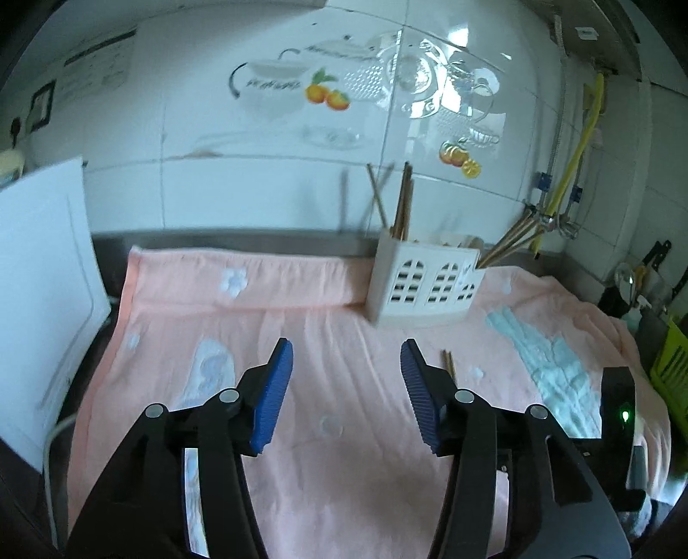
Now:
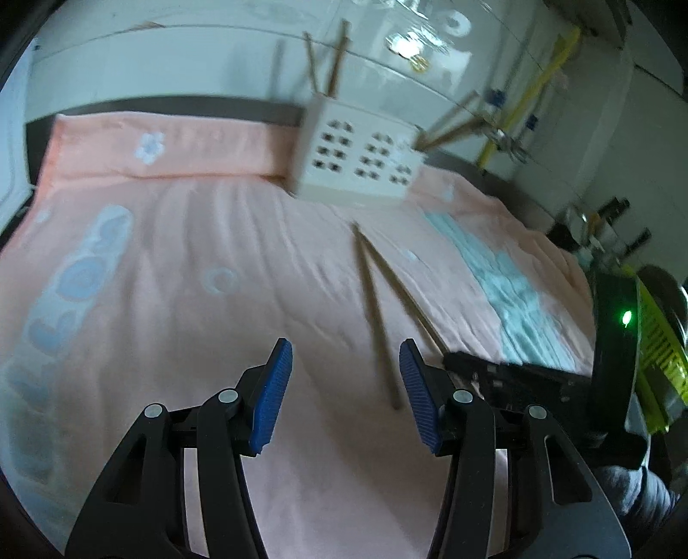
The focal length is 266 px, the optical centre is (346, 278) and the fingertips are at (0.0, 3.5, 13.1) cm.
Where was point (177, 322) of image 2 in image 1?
[300, 464]
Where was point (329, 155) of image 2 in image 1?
[405, 289]
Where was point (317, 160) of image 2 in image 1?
[395, 296]
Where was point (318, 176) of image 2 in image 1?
[395, 308]
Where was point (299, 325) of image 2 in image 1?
[393, 458]
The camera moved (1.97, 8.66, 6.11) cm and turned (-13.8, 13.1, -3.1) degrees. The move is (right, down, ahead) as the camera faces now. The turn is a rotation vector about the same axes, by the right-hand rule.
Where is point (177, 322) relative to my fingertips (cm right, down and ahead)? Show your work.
Same point in image 1: (300, 464)
Lens distortion: too large to triangulate
Depth by eye ≈ 15.6 cm
Right of the camera ≈ -11.7 cm
Down from the camera ≈ 3.1 cm
Offset = (right, down, depth) - fingertips = (-11.7, 3.1, 15.6) - (0.0, 3.5, 13.1) = (-11.7, -0.4, 2.5) cm
Would the fingertips close on that exact spot? no
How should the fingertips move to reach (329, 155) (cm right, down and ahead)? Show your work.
Same point in image 1: (405, 289)
Lens distortion: too large to triangulate
Depth by eye ≈ 31.6 cm
Right of the camera ≈ -2.2 cm
Down from the camera ≈ -15.9 cm
Offset = (right, down, depth) - fingertips = (-2.2, -15.9, 31.6) - (0.0, 3.5, 13.1) = (-2.2, -19.4, 18.5) cm
Would the fingertips close on that exact spot? no
